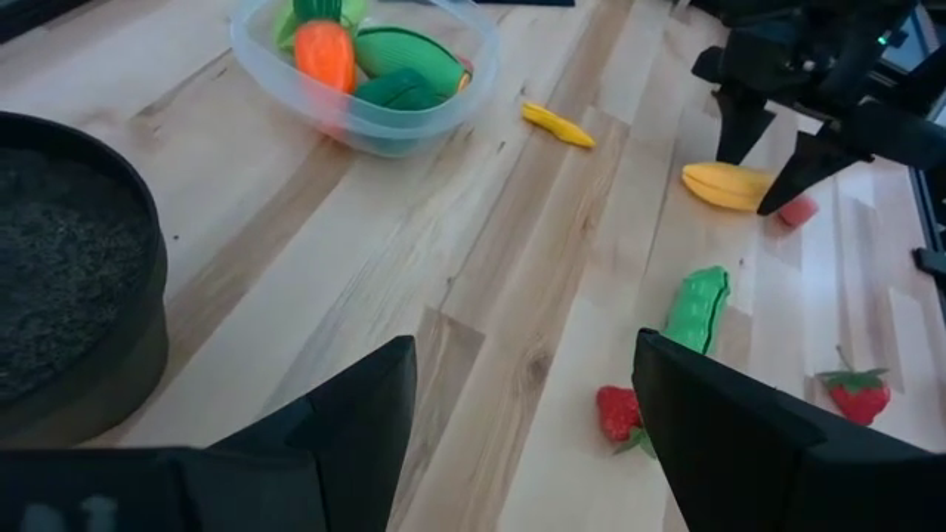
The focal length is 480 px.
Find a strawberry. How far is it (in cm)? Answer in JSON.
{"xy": [859, 390], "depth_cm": 31.8}
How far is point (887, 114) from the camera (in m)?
0.30
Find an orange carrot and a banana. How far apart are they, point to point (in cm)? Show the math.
Orange carrot: pixel (322, 39), depth ≈ 31.3 cm
Banana: pixel (730, 185), depth ≈ 39.3 cm
Offset in the image plane ≈ 32.1 cm
Depth offset = 39.3 − 31.3 = 8.0 cm
Straight-line distance = √(offset in the image plane² + depth offset²) = √(32.1² + 8.0²) = 33.1 cm
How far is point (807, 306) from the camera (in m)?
0.38
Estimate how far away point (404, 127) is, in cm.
30.5
